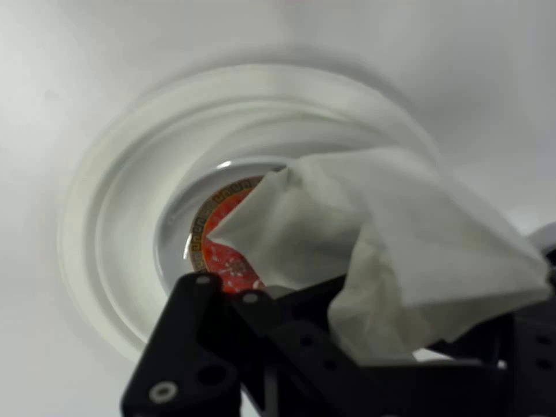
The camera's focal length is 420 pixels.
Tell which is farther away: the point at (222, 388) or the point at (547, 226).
point at (547, 226)
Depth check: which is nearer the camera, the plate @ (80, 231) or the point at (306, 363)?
point at (306, 363)
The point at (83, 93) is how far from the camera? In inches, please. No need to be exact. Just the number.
6
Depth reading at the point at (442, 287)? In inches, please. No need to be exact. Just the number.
4
